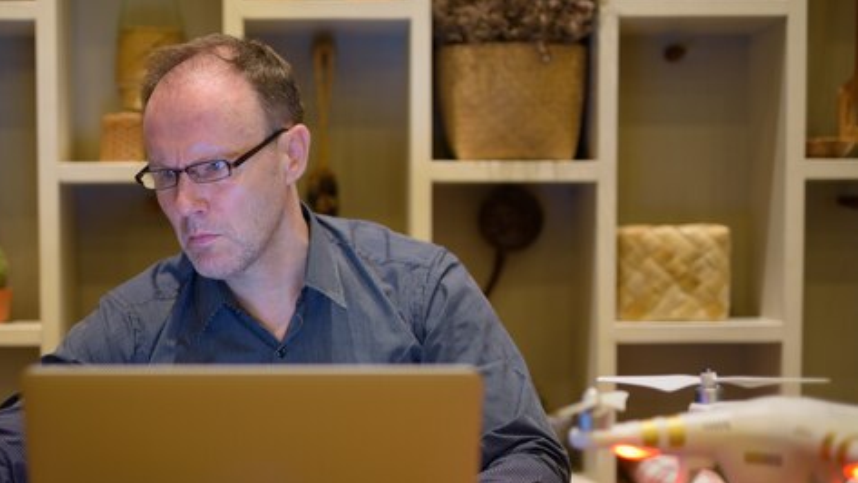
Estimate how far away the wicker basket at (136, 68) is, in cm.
280.1
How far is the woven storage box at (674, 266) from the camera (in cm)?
276.2
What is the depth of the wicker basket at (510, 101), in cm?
268.6
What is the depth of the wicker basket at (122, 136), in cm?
275.0
